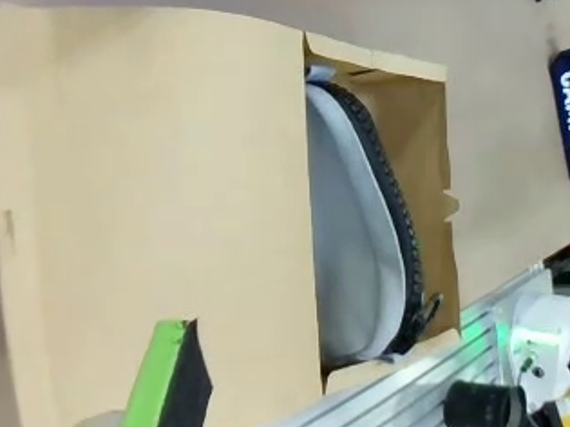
The depth of point (185, 389) is 12 centimeters.
Relative to the camera, point (8, 170) sits at a depth of 30 centimeters.
In this image, point (534, 301) is behind point (373, 165) by roughly 64 centimeters.
The distance from the camera to point (456, 370) is 96 centimeters.
